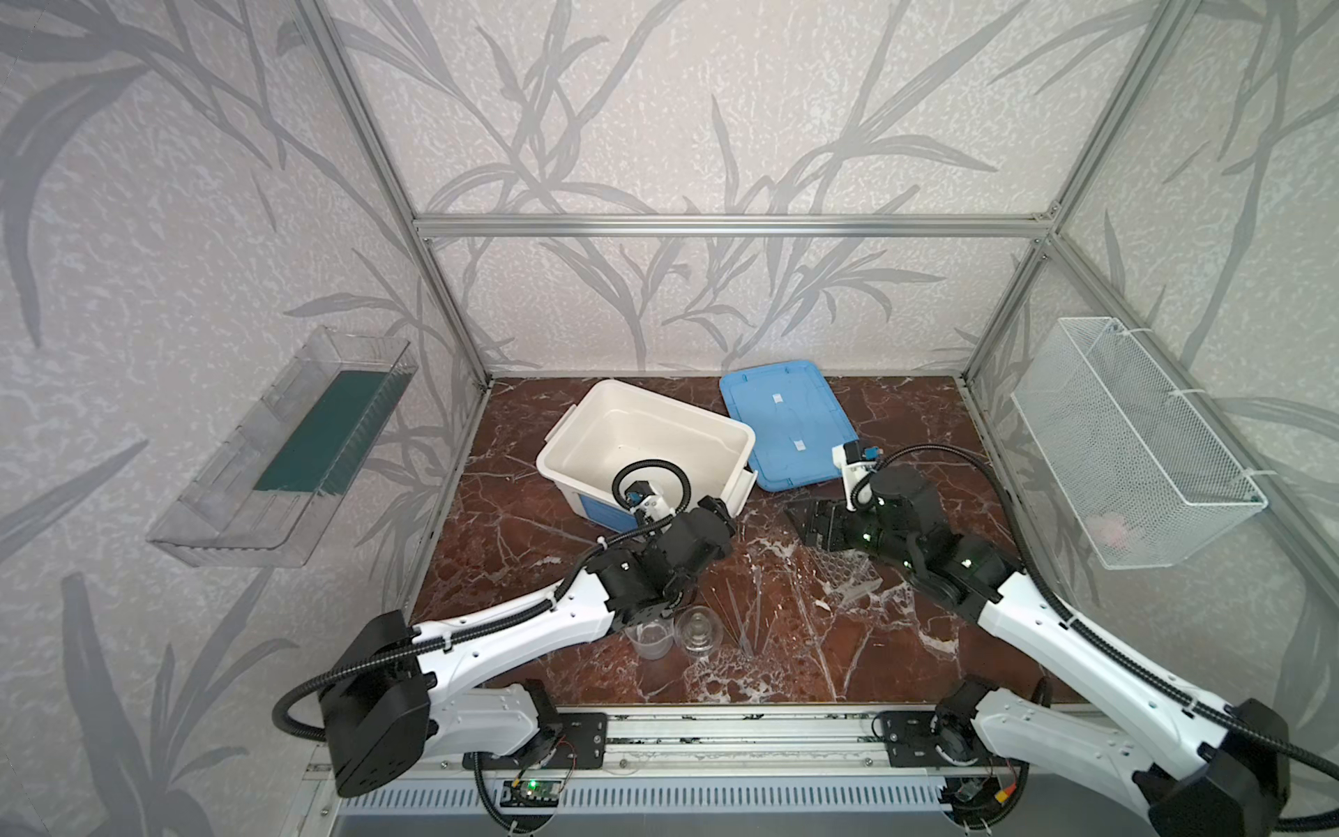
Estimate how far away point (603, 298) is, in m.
1.116
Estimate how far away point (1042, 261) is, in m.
1.006
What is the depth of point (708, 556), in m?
0.601
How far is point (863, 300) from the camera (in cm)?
113.3
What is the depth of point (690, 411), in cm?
93.8
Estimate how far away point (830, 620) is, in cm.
87.0
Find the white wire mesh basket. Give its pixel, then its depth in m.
(1155, 489), 0.630 m
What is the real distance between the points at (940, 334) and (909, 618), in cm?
66.7
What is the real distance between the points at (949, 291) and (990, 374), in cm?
25.0
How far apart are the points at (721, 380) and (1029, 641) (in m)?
0.831
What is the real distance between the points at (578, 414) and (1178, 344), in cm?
94.6
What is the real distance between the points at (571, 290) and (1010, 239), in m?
0.898
